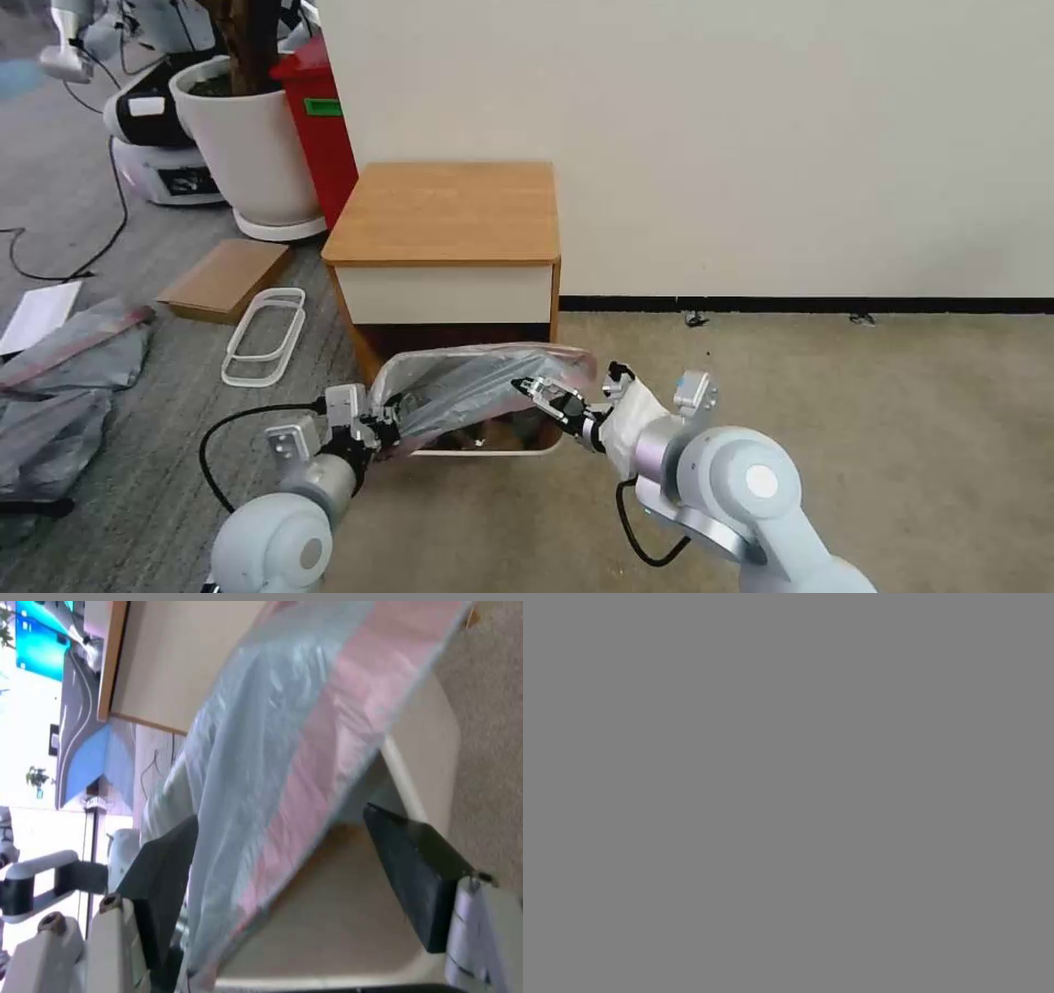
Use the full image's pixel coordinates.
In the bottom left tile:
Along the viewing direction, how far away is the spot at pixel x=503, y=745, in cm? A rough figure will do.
approx. 35 cm
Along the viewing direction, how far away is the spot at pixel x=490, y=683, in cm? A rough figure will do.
approx. 37 cm
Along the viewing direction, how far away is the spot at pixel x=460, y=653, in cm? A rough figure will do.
approx. 40 cm
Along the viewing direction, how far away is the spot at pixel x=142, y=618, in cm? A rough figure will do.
approx. 32 cm
